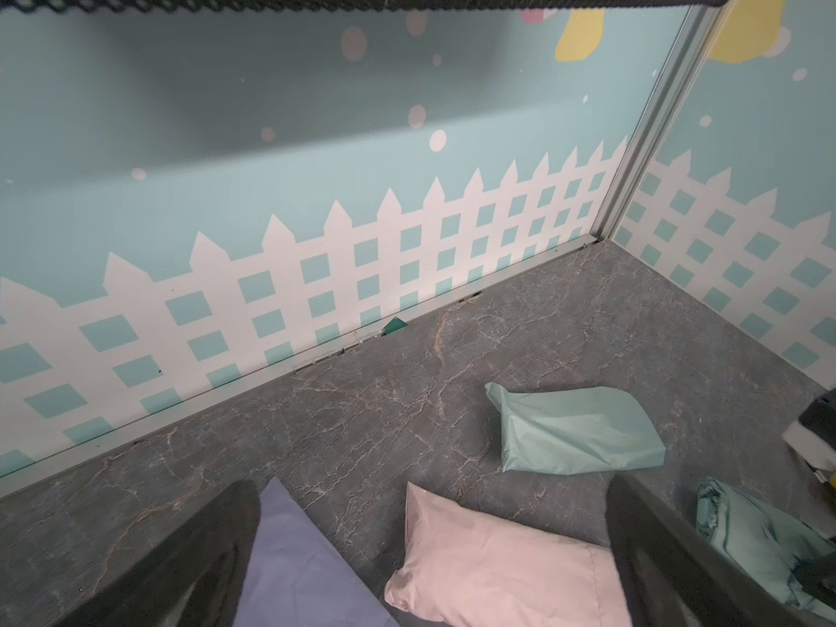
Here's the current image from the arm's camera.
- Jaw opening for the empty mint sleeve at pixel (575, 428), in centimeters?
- 8.4 cm
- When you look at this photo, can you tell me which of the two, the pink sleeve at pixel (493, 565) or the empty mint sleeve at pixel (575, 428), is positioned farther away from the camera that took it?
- the empty mint sleeve
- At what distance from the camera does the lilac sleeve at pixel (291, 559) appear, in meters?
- 0.253 m
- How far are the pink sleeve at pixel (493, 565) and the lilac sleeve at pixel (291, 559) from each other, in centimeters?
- 14.7 cm
